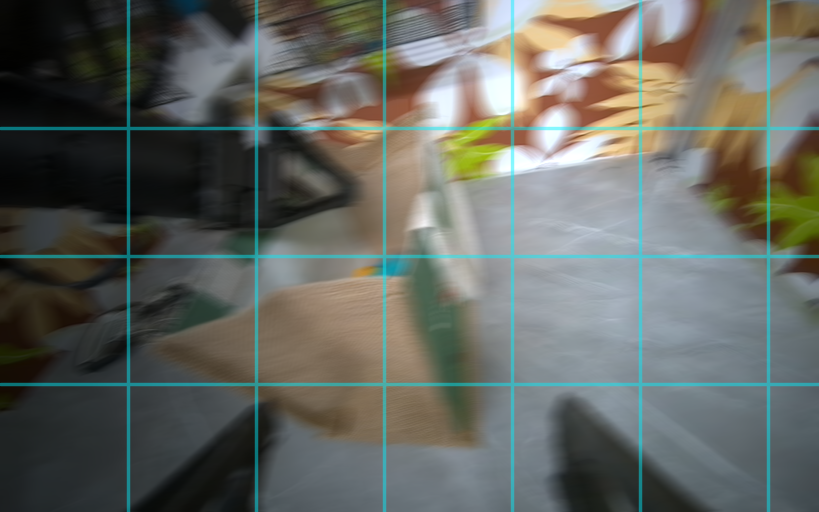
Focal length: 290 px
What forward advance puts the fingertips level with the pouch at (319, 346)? About 10.8 cm, forward only.
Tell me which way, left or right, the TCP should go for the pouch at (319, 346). Left, I think.
